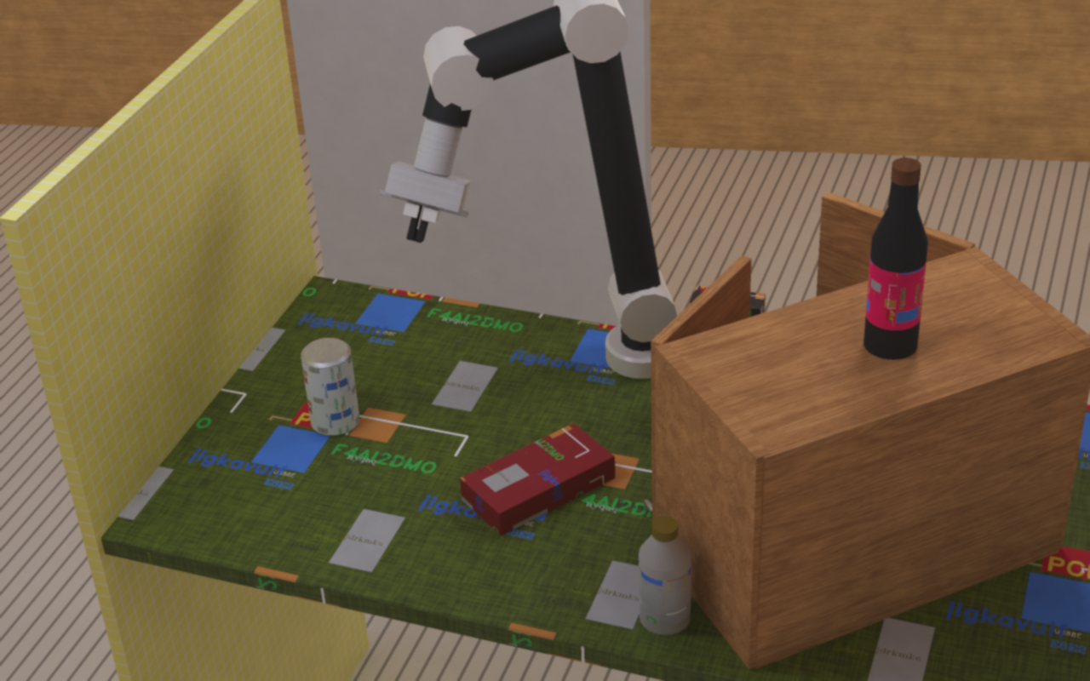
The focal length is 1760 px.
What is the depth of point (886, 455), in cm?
190.3
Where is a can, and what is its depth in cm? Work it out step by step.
Position in the image: (330, 386)
Edge pixels: (324, 338), (336, 435)
Apparent span = sqrt((336 - 324)^2 + (435 - 338)^2) = 98 px
Actual span: about 13.4 cm
Depth = focal length * actual span / apparent span = 1760 * 13.4 / 98 = 240.7 cm
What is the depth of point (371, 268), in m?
3.839
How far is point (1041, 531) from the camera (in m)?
2.100
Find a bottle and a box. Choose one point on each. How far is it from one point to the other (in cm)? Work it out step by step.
Bottle: at (897, 269), depth: about 188.3 cm
Box: at (537, 478), depth: about 223.1 cm
Difference in the image plane: about 46.0 cm
Depth difference = 223.1 - 188.3 = 34.8 cm
Distance = sqrt(difference in the image plane^2 + depth difference^2) = sqrt(46.0^2 + 34.8^2) = 57.7 cm
